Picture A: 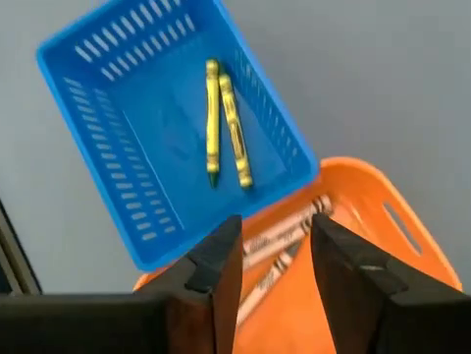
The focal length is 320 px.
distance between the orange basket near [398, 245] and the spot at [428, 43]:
13.7 centimeters.
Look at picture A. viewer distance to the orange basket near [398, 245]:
17.8 centimeters.
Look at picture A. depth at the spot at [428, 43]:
20.9 centimeters.
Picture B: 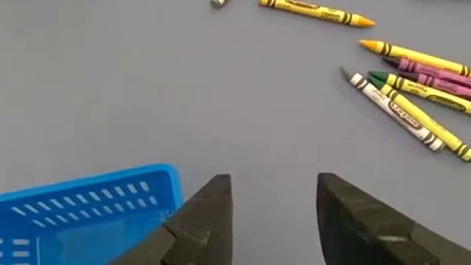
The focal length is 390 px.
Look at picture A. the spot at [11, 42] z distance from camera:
27.0 centimeters.
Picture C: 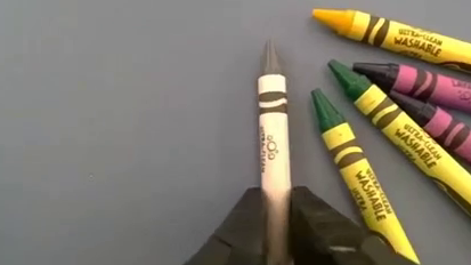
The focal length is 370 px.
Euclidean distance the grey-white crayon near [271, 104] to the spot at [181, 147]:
2.8 centimeters.
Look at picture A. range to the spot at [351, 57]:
21.7 centimeters.
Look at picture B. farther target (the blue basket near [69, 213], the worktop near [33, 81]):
The worktop.
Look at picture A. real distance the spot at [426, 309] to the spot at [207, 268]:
4.0 centimeters.
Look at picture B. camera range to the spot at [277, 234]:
25.7 centimeters.
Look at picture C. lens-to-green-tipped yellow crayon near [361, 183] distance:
9.9 centimeters.
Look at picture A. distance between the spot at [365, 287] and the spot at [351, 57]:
19.0 centimeters.
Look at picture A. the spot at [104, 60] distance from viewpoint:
21.9 centimeters.
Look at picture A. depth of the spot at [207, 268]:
6.7 centimeters.
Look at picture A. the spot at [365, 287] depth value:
6.9 centimeters.
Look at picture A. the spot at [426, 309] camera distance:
5.0 centimeters.
